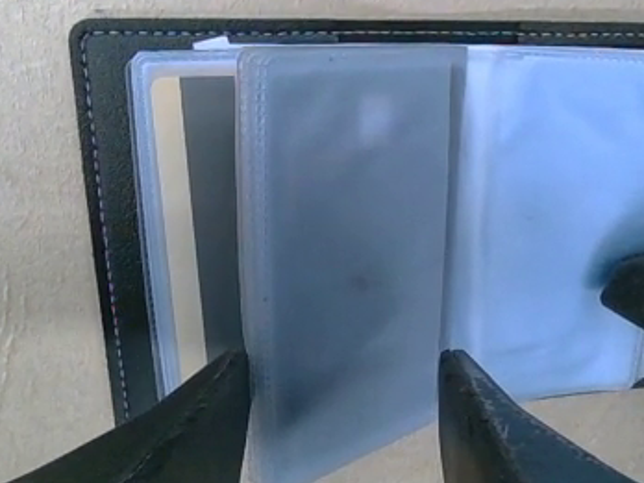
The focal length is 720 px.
What's the 3D distance pixel (160, 282) to the sleeve @ (346, 221)? (in centimeters) Format: JSON -> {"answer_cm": 6}
Which is further into the scene, pixel (78, 456) or pixel (160, 282)? Format: JSON -> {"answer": "pixel (160, 282)"}
Tell me the distance from the viewpoint to pixel (356, 235). (in centimeters) Format: JSON -> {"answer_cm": 15}
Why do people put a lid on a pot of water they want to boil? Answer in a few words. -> To heat it faster
Estimate the camera's range to the sleeve @ (346, 221). (in centimeters) Format: JSON -> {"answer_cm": 15}
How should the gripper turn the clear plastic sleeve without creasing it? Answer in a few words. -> Lift its free edge gently
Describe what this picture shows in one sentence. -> Dark gripper fingers are near the clear plastic sleeves of an open, stitched wallet or holder lying on a beige surface.
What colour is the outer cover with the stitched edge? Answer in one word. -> Black
